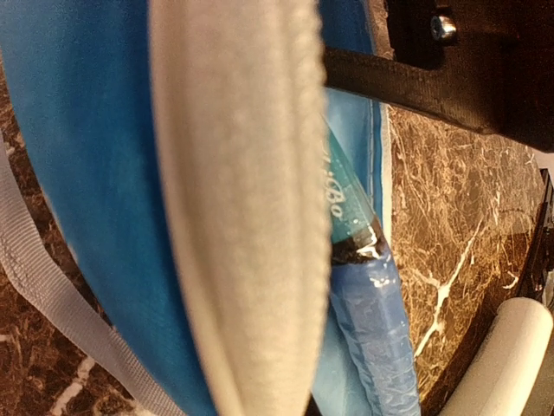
What is the depth value of the blue handle at (x=372, y=333)? Tell me briefly.
Answer: 9.5 cm from the camera.
What depth would a depth sensor at the camera report for the spot at pixel (x=406, y=323)? Tell me briefly.
Answer: About 10.0 cm.
Give me the range from the camera to the spot at pixel (x=356, y=74). Tell me briefly.
Answer: 6.2 cm from the camera.
Tell me the distance from the camera to the spot at pixel (x=465, y=398). Tell me briefly.
Answer: Close to 16.2 cm.
Determine whether the spot at pixel (x=481, y=198) is positioned at a distance of less than 42 cm from the camera. Answer yes or no.
Answer: Yes
Between the spot at pixel (x=14, y=279) and the spot at pixel (x=499, y=171), which is at greater depth? Tell me briefly.
Answer: the spot at pixel (x=499, y=171)
What's the straight distance from the blue handle at (x=372, y=333) over to the spot at pixel (x=465, y=398)? Tell me briefly.
Answer: Roughly 16.7 cm.
How far from the camera would you say the spot at pixel (x=69, y=315) is? Tell me briefly.
Answer: 10.1 cm or so.
